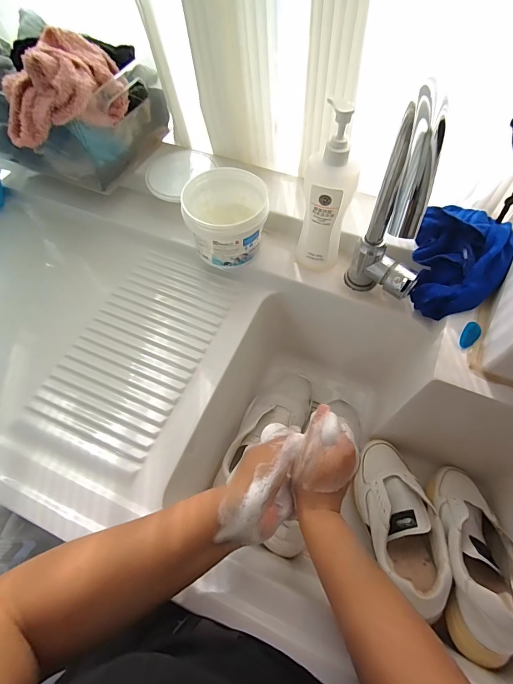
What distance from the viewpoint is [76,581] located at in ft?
0.889

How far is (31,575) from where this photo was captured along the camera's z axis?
0.269 m

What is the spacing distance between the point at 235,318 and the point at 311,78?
0.338 m

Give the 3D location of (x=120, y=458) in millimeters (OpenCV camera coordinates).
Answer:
(-164, 140, 439)

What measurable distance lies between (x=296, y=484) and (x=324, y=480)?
0.096 feet

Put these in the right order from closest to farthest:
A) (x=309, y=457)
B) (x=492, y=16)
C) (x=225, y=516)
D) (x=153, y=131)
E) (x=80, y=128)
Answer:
(x=225, y=516) < (x=309, y=457) < (x=492, y=16) < (x=80, y=128) < (x=153, y=131)

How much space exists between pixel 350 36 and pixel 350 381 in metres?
0.502

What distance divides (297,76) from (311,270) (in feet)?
0.860

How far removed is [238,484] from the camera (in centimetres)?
34.4

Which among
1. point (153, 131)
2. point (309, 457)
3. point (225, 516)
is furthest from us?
point (153, 131)

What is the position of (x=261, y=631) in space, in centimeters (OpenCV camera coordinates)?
(0.5, 28.1, 35.5)

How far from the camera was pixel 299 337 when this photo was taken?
0.647 m

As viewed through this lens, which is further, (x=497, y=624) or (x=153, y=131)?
(x=153, y=131)

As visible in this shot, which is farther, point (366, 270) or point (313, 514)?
point (366, 270)

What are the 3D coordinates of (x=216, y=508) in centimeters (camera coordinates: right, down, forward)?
(-3.6, 15.0, 32.9)

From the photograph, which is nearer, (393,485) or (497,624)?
(497,624)

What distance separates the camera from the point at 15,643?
0.786 feet

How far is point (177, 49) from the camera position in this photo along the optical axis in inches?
21.87

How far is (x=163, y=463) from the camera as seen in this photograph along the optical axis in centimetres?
44.1

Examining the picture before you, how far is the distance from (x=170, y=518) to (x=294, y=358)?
1.337ft

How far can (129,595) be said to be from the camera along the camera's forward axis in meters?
0.287

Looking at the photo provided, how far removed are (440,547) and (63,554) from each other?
414 millimetres

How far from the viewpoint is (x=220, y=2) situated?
0.447 metres
